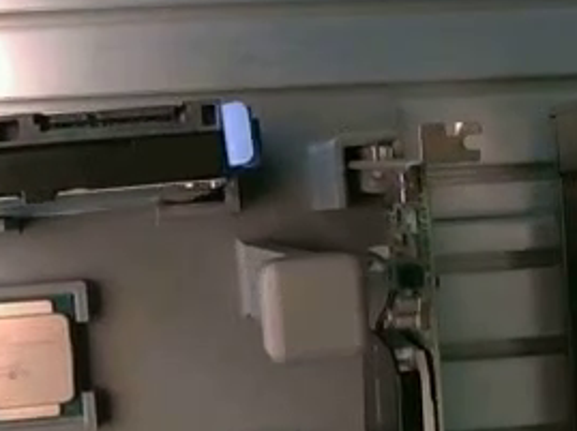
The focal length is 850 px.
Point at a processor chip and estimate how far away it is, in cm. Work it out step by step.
Position in the image: (18, 354)
Opposite edges: (17, 315), (25, 411)
Size in pixels = sqrt((25 - 17)**2 + (411 - 315)**2) = 96 px
True size ~ 4.0 cm
Distance from the camera = focal length * true size / size in pixels = 850 * 4.0 / 96 = 35.4 cm
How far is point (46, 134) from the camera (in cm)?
22.4
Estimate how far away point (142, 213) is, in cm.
37.3
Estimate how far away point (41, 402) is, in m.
0.35
